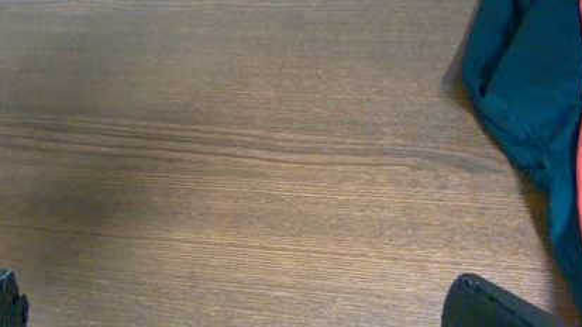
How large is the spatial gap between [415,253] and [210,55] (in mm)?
248

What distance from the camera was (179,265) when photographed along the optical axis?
34.0 cm

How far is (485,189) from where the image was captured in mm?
375

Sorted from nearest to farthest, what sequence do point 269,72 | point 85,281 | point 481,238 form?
point 85,281, point 481,238, point 269,72

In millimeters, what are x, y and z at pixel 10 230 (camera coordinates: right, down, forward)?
(-225, 55, 346)

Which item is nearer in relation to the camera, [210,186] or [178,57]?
[210,186]

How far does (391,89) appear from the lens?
1.360ft

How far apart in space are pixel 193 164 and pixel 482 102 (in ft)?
0.765

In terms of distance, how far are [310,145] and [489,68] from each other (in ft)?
0.551

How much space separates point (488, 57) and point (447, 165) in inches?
4.48

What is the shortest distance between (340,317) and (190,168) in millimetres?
161

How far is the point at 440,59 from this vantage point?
0.431 meters

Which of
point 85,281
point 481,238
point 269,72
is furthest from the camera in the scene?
point 269,72

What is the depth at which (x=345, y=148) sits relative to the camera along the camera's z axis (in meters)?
0.387

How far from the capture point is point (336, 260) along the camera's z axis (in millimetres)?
346

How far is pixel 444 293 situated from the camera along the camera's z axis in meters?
0.339

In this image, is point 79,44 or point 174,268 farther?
point 79,44

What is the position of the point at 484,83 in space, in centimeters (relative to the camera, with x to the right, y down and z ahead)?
(15.4, -6.5, 38.5)

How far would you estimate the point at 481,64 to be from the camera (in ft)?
1.356

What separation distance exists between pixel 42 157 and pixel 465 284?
1.234ft

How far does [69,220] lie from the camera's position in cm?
35.1

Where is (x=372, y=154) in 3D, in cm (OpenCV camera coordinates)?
(6.5, -0.8, 38.6)
